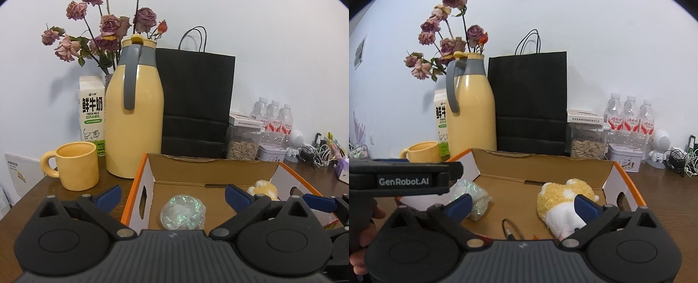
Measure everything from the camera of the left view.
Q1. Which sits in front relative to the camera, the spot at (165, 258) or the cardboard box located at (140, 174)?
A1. The spot at (165, 258).

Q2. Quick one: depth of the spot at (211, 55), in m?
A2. Approx. 0.40 m.

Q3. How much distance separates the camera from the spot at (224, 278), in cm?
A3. Approx. 4 cm.

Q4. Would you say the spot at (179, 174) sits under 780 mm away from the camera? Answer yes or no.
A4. Yes.

